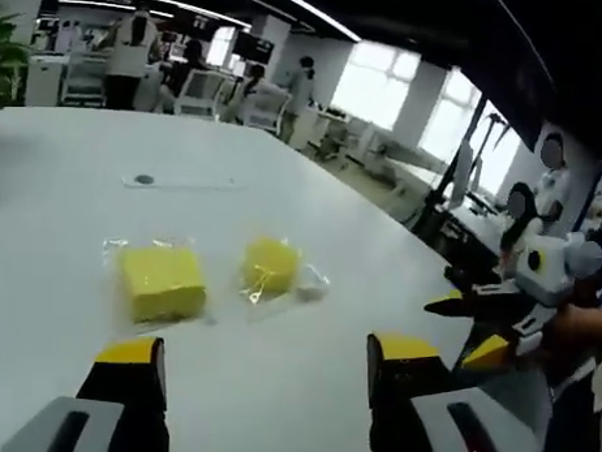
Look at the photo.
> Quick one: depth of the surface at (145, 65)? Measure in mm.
2048 mm
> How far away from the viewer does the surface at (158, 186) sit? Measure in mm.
486 mm
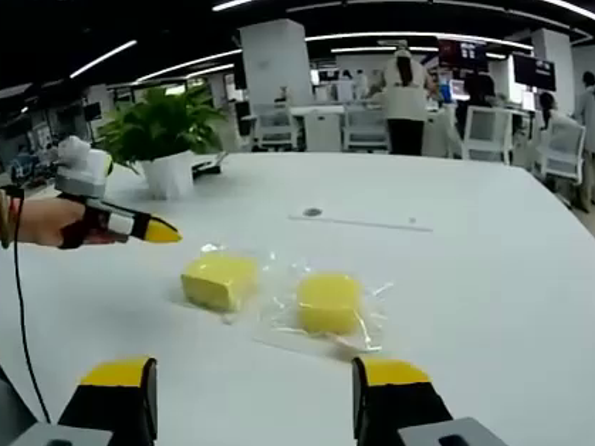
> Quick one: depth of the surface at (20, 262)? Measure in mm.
519 mm
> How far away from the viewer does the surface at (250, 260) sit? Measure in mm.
420 mm
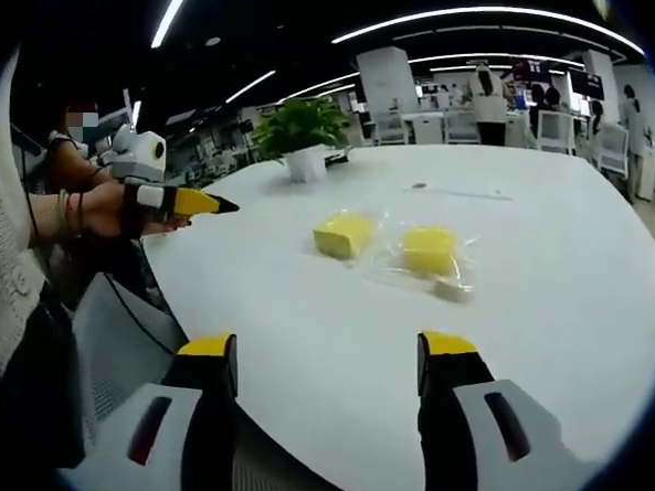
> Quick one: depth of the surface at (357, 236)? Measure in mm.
379 mm
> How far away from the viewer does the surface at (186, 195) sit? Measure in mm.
206 mm
